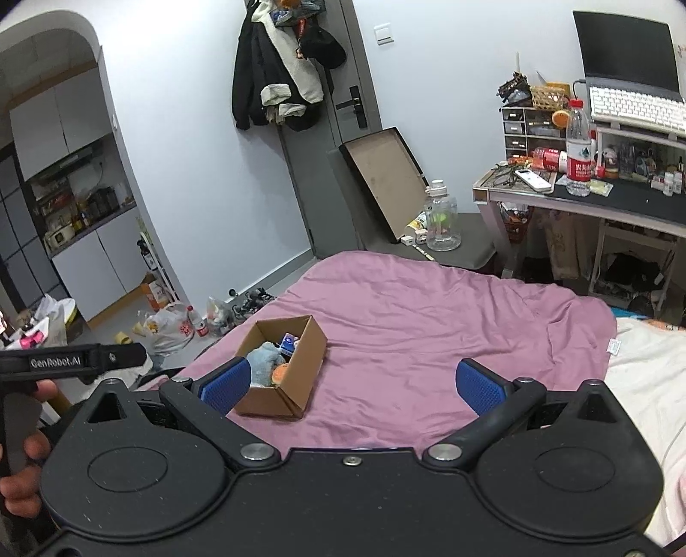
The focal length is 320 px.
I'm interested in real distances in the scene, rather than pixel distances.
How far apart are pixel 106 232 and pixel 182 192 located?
126.8 centimetres

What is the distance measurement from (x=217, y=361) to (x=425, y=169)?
1.088 meters

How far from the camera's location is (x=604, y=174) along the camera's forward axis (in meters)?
0.607

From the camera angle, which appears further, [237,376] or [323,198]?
[323,198]

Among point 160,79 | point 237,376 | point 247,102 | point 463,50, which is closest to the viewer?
point 237,376

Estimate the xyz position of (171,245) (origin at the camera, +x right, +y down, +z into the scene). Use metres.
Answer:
(-0.929, -0.190, 1.459)

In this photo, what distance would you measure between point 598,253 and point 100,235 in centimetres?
306.4

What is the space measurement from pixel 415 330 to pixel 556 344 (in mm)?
300

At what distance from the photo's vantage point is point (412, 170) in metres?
1.269

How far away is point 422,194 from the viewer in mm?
1283

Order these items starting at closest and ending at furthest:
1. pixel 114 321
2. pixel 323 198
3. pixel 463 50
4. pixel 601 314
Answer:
pixel 601 314 < pixel 463 50 < pixel 323 198 < pixel 114 321

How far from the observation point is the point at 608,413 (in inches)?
2.42

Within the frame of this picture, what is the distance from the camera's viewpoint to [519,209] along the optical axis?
3.170 ft

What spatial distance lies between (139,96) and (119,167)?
1.647m

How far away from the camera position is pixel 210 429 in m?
0.062

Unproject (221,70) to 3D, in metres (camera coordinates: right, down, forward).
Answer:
(-0.716, -1.163, 1.367)

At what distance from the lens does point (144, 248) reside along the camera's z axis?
1.620 m

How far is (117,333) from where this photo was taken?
1.880m

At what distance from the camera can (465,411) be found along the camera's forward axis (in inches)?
18.40

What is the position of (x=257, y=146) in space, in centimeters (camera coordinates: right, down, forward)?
(-55.1, -78.8, 168.6)

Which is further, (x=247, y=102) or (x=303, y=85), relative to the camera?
(x=247, y=102)

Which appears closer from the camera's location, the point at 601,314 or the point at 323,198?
the point at 601,314

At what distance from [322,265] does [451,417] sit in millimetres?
675
